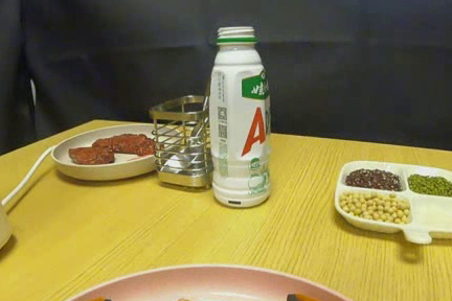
the white bottle at (238, 107), width
Answer: 5.8 centimeters
Find the depth of the glossy pink plate at (242, 293).
Answer: 20.0 centimeters
I'd like the distance from the camera to the white bottle at (238, 107).
Answer: 31.3 centimeters
